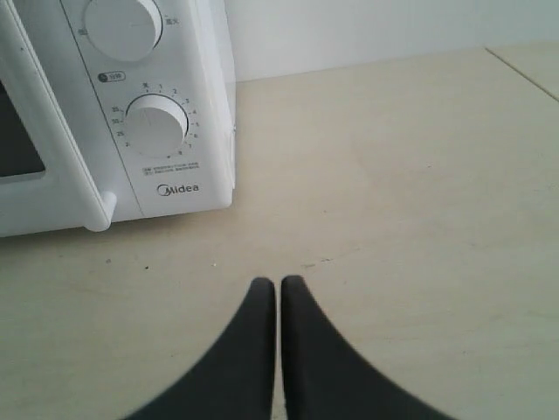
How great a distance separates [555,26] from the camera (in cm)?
66.1

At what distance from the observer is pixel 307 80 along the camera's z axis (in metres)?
0.640

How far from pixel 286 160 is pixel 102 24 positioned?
0.245m

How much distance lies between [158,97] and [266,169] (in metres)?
0.177

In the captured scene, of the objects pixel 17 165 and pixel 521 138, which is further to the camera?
pixel 521 138

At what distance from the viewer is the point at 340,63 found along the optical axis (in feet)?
2.174

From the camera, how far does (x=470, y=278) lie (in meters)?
0.321

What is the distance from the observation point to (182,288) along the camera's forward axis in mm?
341

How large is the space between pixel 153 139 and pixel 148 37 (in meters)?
0.076

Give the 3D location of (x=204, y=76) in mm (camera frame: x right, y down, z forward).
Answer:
(-54, -85, 317)

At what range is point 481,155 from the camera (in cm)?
44.6

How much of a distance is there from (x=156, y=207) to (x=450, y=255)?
9.71 inches

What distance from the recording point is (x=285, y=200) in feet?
1.370

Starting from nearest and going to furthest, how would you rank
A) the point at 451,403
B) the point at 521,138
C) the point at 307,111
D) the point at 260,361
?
the point at 260,361 < the point at 451,403 < the point at 521,138 < the point at 307,111

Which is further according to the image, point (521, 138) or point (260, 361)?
point (521, 138)

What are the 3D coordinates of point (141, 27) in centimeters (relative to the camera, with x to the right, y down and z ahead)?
(-8.7, -10.4, 27.4)

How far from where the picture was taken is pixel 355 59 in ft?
2.169

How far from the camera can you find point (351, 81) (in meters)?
0.623

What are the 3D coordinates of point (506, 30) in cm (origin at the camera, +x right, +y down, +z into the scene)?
(34.4, -24.4, 65.7)

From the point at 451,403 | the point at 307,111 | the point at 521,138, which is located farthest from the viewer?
the point at 307,111

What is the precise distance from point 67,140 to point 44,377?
160 millimetres

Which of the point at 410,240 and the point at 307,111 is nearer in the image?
the point at 410,240

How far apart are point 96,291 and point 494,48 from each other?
2.127ft
